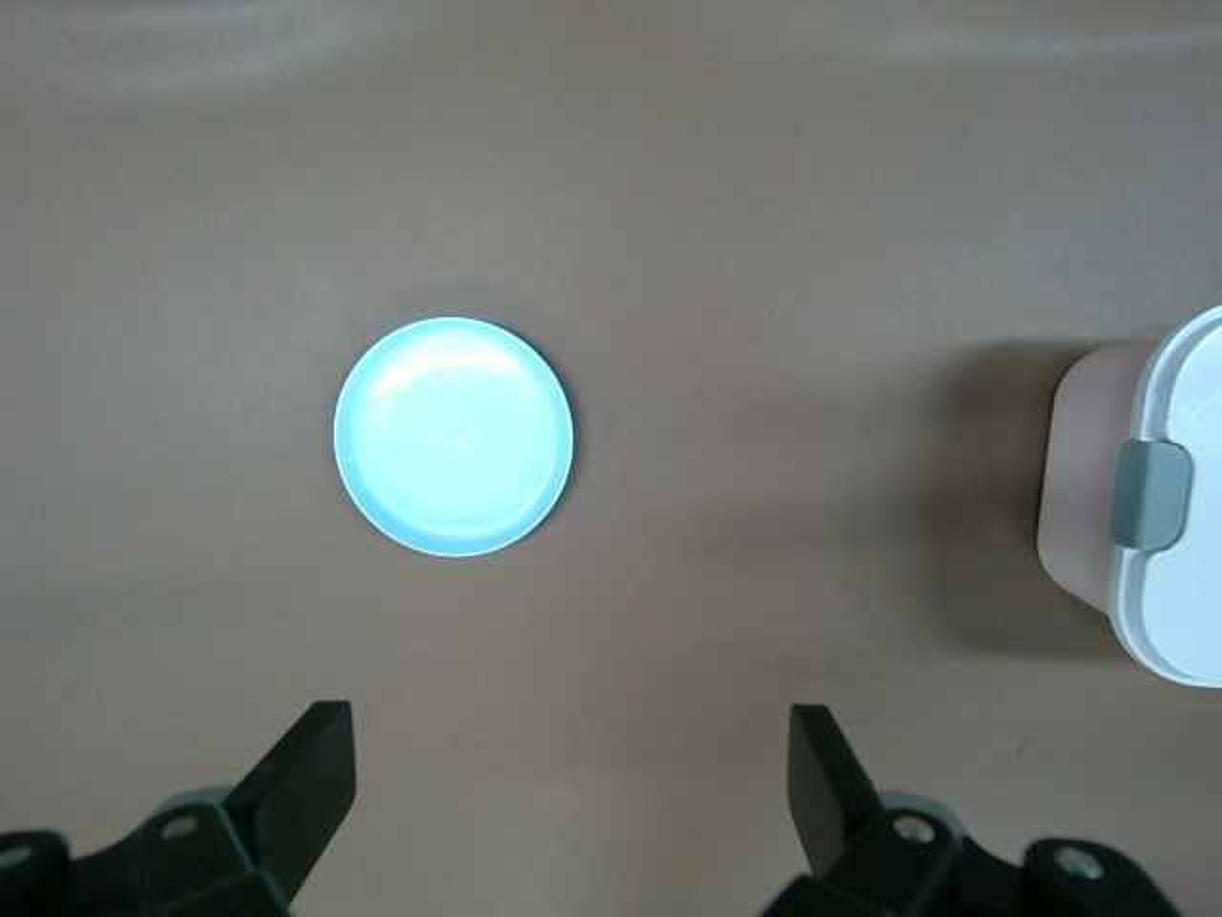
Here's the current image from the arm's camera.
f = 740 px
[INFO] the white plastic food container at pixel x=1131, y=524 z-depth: 0.442 meters.
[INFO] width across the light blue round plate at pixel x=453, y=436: 0.186 meters.
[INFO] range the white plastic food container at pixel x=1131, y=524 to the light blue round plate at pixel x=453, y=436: 0.466 meters.
